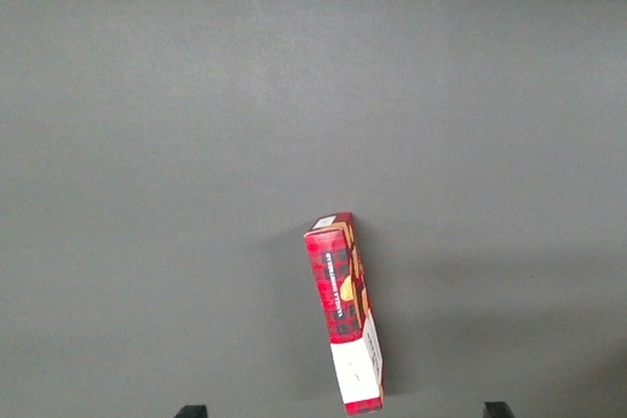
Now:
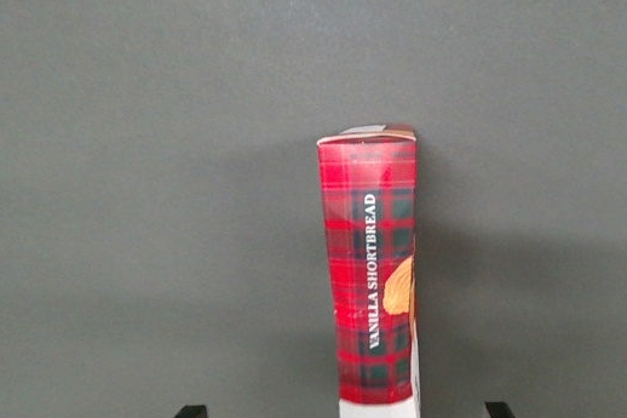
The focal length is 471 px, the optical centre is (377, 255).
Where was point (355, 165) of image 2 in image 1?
[320, 242]
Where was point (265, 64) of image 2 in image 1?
[276, 194]
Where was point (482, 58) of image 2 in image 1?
[379, 175]
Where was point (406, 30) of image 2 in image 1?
[340, 169]
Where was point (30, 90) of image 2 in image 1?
[164, 222]
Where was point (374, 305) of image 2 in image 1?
[337, 298]
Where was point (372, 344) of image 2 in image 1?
[339, 315]
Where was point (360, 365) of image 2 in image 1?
[336, 325]
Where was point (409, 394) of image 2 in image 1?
[361, 336]
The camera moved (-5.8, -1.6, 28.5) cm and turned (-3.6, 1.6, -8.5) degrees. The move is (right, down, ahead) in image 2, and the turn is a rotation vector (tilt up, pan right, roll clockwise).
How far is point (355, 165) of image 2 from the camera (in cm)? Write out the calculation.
Same point in image 1: (320, 242)
Lens distortion: small
With the camera's turn undone = (320, 242) rotated by (3.6, -1.6, 8.5) degrees = (311, 203)
Shift in x = 311 - 355 = -44 px
Pixels from centre = 311 - 377 = -66 px
Depth = (focal length * move right - pixels from centre * move ahead) / shift = (471 * (-5.8) - (-66) * 28.5) / (-44) = (-2731.8 - (-1881)) / (-44) = -850.8 / (-44) = 19.3 cm
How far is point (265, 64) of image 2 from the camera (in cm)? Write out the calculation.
Same point in image 1: (276, 194)
Lens distortion: small
With the camera's turn undone = (276, 194) rotated by (3.6, -1.6, 8.5) degrees = (274, 148)
Shift in y = 148 - 64 = 84 px
Pixels from centre = 148 - 255 = -107 px
Depth = (focal length * move down - pixels from centre * move ahead) / shift = (471 * (-1.6) - (-107) * 28.5) / 84 = (-753.6 - (-3049.5)) / 84 = 2295.9 / 84 = 27.3 cm
